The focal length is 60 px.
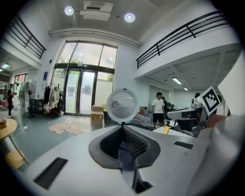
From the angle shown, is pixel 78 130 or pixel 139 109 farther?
pixel 139 109

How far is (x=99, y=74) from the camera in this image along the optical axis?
11.456 feet

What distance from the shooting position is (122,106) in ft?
1.546

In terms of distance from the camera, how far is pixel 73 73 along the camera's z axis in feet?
9.439

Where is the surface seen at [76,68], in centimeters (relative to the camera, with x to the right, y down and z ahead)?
(-288.9, -180.8, 290.5)

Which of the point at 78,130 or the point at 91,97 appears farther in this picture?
the point at 91,97

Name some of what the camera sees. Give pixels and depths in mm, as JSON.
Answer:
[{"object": "lid", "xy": [121, 105], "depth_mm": 470}]

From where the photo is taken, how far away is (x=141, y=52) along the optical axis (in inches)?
146.34

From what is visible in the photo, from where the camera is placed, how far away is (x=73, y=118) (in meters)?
2.524

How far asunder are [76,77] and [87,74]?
766 millimetres

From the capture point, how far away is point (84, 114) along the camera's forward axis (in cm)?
310.9

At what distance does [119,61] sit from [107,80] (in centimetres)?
159.6

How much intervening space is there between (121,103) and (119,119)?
0.136m

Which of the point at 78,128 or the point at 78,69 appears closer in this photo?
the point at 78,128

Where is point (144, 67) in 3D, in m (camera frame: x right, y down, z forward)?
(1.228, -1.677, 3.009)

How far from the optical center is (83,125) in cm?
207.4

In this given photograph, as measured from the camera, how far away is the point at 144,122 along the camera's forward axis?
9.540 ft

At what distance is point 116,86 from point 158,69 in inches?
96.83
